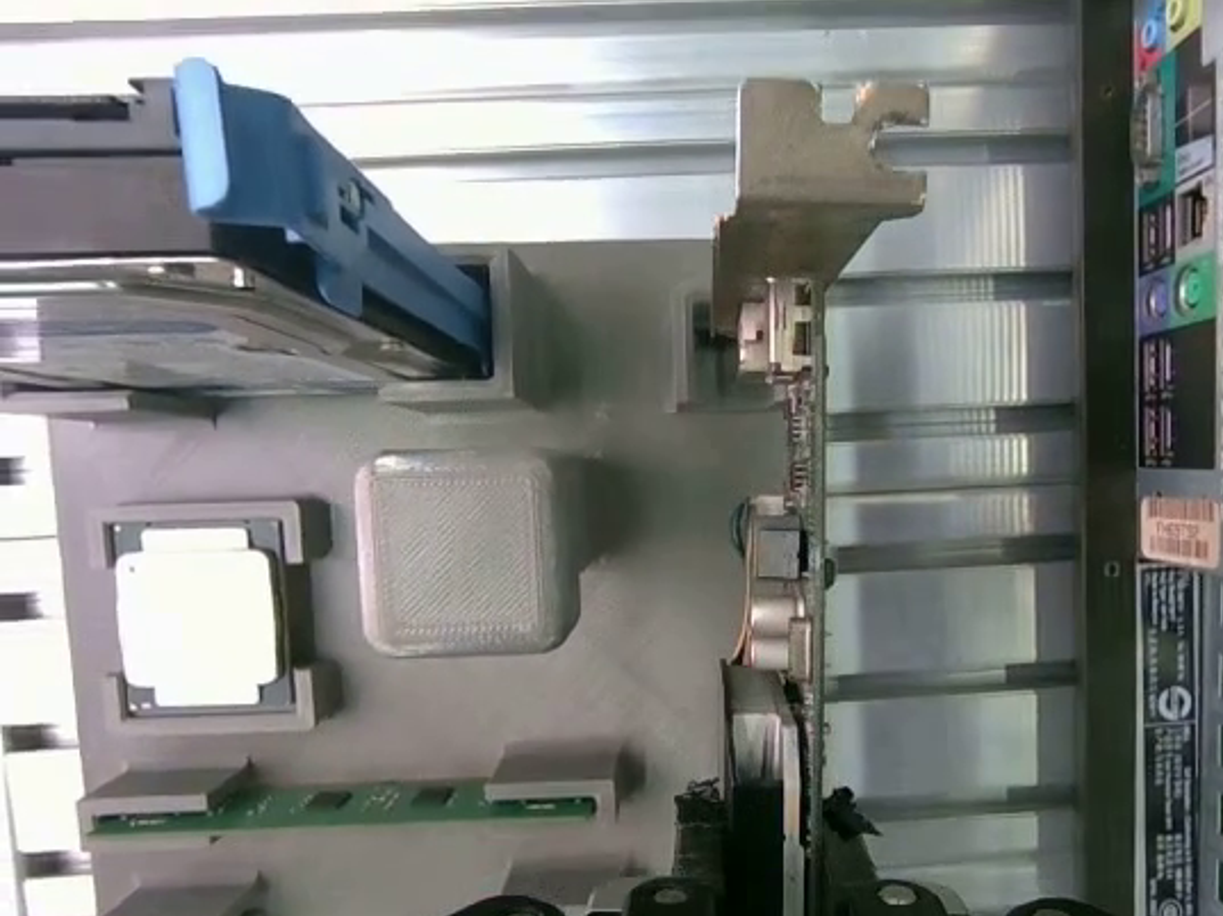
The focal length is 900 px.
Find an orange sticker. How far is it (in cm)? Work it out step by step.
Pixel: (1176, 527)
Endpoints: (1180, 563), (1183, 499)
Apparent span = √((1183 - 1180)² + (563 - 499)²) = 64 px
Physical span ≈ 1.7 cm
Distance = focal length × physical span / apparent span = 900 × 1.7 / 64 = 23.9 cm
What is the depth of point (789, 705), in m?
0.145
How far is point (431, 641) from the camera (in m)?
0.124
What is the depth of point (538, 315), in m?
0.247
